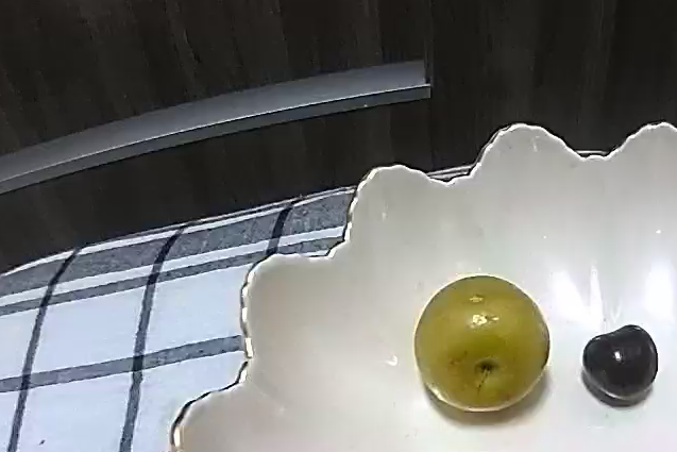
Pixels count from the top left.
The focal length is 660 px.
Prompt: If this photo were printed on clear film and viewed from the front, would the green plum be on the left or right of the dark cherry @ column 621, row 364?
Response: left

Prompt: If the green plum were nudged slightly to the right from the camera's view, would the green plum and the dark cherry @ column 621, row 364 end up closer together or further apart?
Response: closer together

